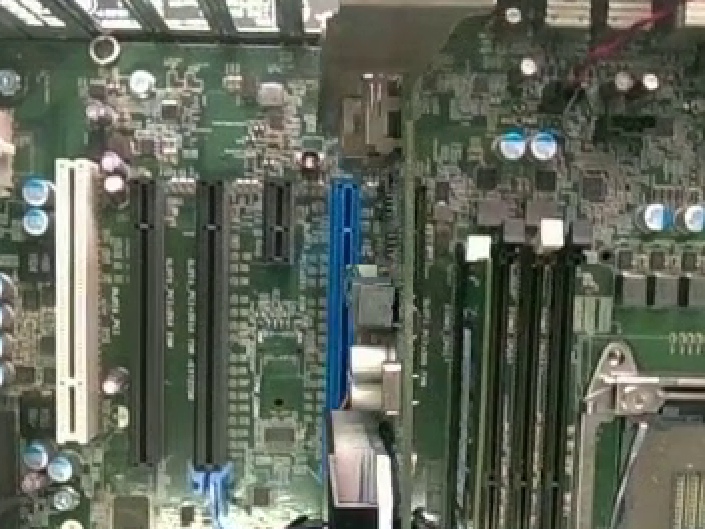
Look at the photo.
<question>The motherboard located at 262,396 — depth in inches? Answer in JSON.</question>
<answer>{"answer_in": 9.8}</answer>
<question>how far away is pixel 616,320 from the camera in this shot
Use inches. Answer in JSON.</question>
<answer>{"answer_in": 9.9}</answer>
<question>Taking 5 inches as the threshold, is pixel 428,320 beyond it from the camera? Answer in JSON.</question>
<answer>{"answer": true}</answer>
